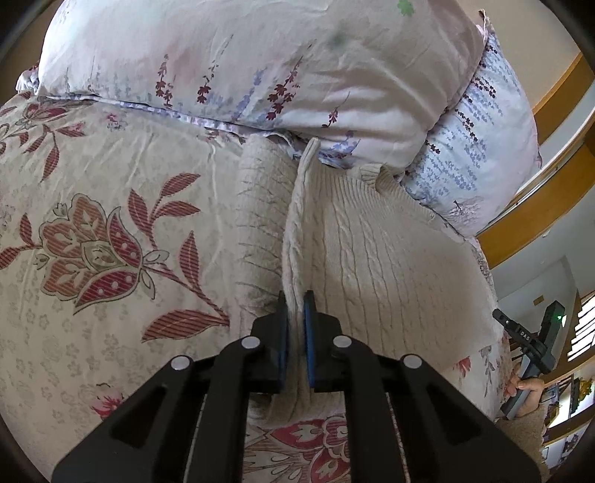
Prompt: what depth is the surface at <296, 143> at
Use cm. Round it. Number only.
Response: 23

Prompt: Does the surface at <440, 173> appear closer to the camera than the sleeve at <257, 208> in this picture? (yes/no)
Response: no

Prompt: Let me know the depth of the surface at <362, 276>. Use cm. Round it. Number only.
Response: 17

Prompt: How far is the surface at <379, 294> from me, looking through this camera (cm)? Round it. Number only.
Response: 17

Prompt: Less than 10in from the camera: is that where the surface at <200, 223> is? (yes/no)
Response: yes

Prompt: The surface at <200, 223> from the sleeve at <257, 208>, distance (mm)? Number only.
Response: 39

